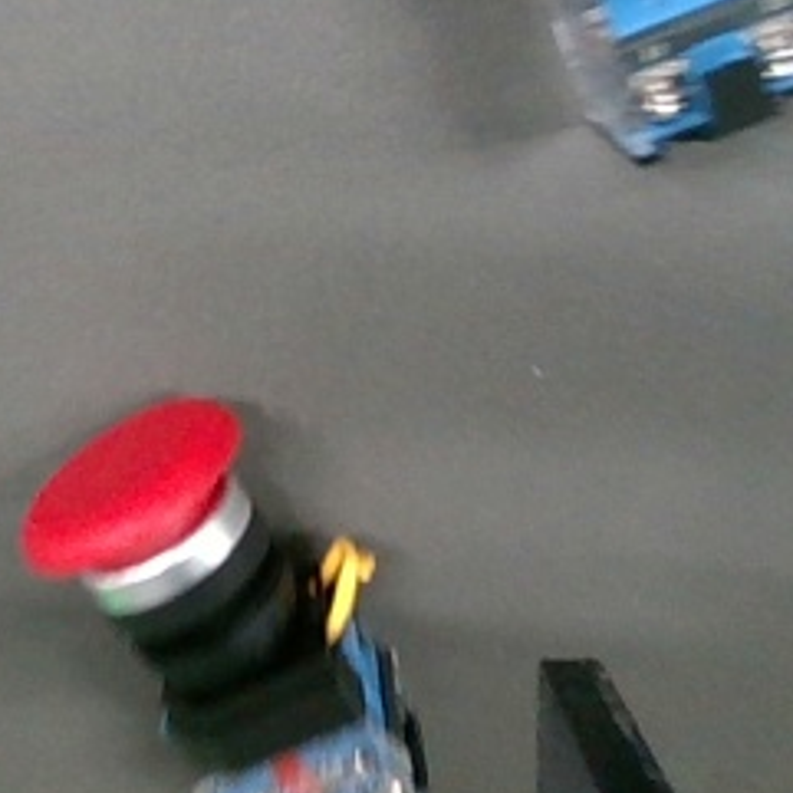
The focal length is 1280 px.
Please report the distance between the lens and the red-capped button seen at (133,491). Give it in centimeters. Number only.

19.2

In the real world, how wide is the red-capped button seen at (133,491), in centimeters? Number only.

3.7

